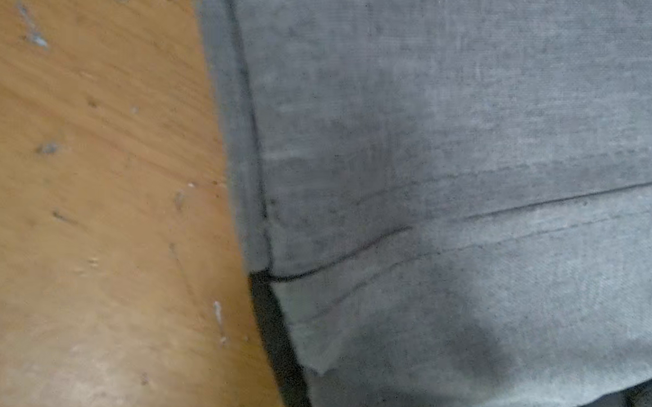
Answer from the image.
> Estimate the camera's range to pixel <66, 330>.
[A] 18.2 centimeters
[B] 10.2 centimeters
B
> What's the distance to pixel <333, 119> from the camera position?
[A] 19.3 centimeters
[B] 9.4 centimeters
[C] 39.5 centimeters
B
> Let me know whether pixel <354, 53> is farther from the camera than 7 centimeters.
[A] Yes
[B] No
A
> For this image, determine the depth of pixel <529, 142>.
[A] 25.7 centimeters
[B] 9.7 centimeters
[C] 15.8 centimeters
B
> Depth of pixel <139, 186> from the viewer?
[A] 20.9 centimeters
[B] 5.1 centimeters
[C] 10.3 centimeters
C
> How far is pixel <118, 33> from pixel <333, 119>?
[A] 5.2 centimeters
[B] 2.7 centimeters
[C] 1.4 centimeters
A
